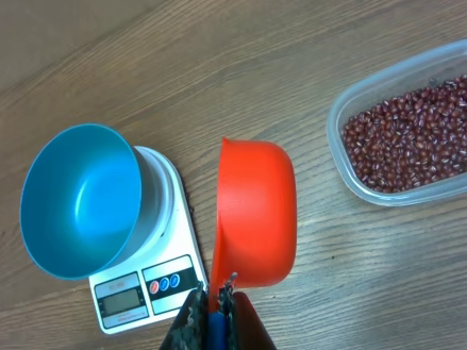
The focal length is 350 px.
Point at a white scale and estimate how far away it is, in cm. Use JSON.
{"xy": [140, 289], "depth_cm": 41.0}
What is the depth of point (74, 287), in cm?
47.0
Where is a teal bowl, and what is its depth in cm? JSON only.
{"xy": [84, 203], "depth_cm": 43.7}
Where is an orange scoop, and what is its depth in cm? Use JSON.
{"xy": [254, 251], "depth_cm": 10.7}
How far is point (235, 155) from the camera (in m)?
0.12
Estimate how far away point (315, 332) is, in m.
0.35
